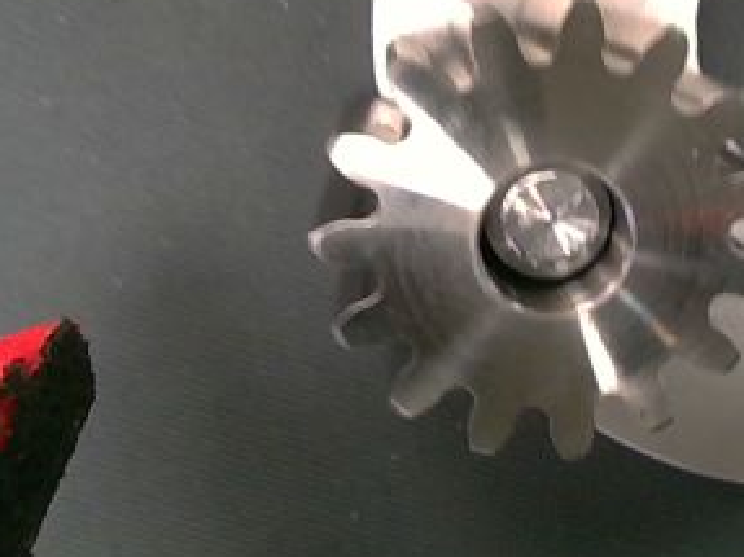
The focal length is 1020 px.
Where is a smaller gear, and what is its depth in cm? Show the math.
Position in the image: (545, 250)
Edge pixels: (351, 297), (743, 153)
Size in the image = sqrt((743 - 351)**2 + (297 - 153)**2) = 418 px
True size ~ 4.5 cm
Depth = focal length * true size / size in the image = 1020 * 4.5 / 418 = 11.0 cm
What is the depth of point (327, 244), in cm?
10.8
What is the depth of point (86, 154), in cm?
13.6
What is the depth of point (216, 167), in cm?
13.9
